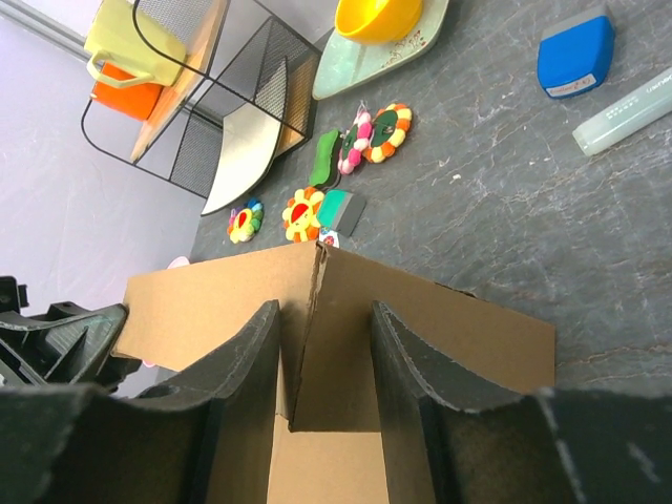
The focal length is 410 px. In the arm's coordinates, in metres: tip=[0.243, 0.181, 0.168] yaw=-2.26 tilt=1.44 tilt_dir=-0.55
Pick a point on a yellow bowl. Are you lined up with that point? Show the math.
Yellow bowl: at (397, 16)
Spot straight below the gripper: (329, 310)
Gap right in the picture: about -0.031 m, after correcting for the viewing angle (in raw pixels, the point is right of the landing spot)
Gap up in the picture: about 0.362 m
Picture right, in the arm's axes = (cos(yaw), sin(yaw)) = (cos(-2.26), sin(-2.26)) = (-0.636, -0.772)
Picture up, in the arm's axes = (-sin(yaw), cos(yaw)) = (0.772, -0.636)
Move = gap right * picture right + gap up * picture up = -0.031 * (-0.636, -0.772) + 0.362 * (0.772, -0.636) = (0.299, -0.206) m
New position = tip + move = (0.243, 0.181) + (0.299, -0.206) = (0.542, -0.025) m
Length of the move = sqrt(0.299^2 + (-0.206)^2) = 0.363 m
Lined up (within 0.02 m)? 0.363 >= 0.02, so no
